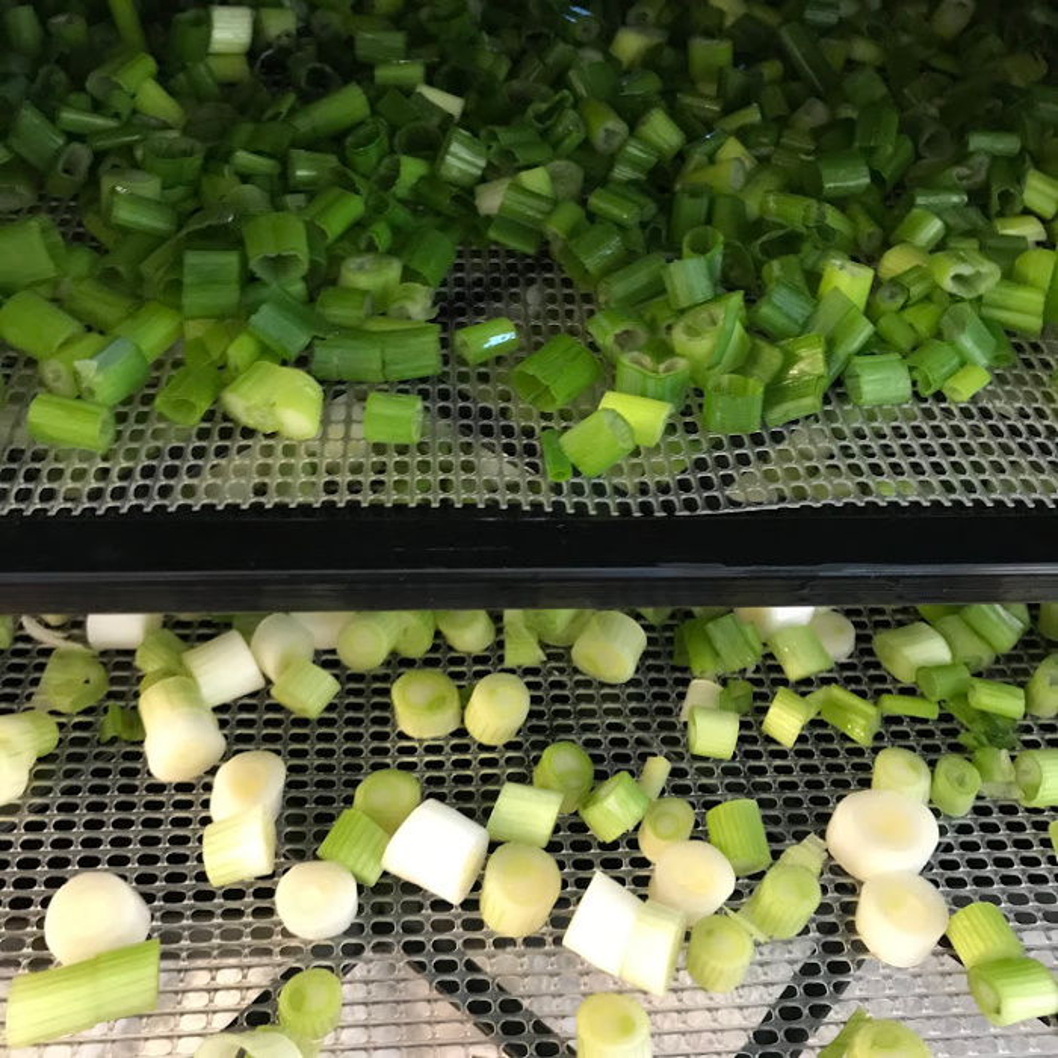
> Estimate the camera's range to the chopped green onion at (x=355, y=845).
About 235 mm
> For my lab report, what is the width of the white scallion bulb slice at (x=881, y=833)?
About 16 mm
> How far does the camera sit from the bright green onion piece at (x=555, y=374)?
About 225 mm
